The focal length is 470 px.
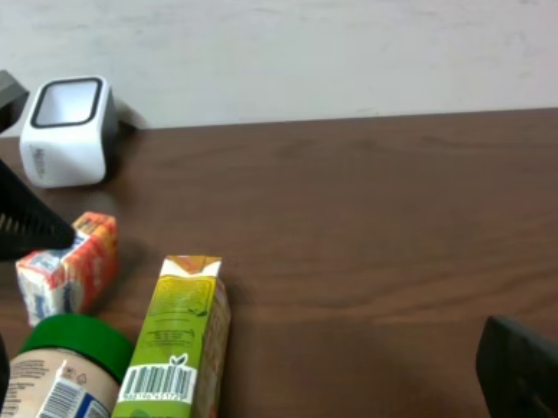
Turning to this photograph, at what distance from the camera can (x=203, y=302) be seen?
0.853 feet

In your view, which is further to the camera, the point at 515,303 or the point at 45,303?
the point at 515,303

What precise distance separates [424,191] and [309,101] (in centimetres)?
20.9

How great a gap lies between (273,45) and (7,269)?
0.38 meters

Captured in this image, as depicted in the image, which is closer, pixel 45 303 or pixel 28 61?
pixel 45 303

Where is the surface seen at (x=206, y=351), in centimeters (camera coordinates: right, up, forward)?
(-3.8, -7.4, 24.4)

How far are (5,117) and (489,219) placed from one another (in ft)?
1.28

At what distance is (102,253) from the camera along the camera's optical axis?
318 millimetres

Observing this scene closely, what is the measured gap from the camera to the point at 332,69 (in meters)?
0.57

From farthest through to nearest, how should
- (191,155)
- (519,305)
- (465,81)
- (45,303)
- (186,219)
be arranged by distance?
(465,81) → (191,155) → (186,219) → (519,305) → (45,303)

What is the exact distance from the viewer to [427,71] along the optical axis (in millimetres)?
580

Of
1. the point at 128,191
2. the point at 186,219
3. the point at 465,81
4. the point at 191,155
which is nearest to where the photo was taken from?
the point at 186,219

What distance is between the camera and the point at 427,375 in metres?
0.29

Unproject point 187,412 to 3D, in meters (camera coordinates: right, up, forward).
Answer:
(-0.040, -0.089, 0.202)

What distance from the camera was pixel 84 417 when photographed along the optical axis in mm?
204

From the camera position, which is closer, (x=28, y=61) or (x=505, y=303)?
(x=505, y=303)

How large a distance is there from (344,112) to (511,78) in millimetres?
201

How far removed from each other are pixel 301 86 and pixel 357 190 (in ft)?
0.62

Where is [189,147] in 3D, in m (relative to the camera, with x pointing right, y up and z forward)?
(-0.110, 0.075, 0.559)

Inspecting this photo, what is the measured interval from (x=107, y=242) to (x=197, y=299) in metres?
0.10

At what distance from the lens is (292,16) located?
1.771 ft

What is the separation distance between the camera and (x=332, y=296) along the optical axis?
0.34m

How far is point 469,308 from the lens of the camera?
0.33 m
